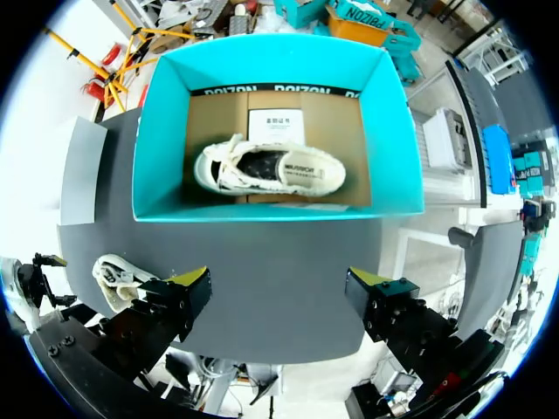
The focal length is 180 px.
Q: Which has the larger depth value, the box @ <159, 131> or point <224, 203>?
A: point <224, 203>
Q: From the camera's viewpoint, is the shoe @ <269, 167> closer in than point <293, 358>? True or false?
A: True.
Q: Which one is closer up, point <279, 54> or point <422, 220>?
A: point <279, 54>
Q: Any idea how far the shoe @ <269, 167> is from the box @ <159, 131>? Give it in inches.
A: 7.9
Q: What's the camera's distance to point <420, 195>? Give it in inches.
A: 8.0
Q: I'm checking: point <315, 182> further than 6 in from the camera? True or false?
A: True.
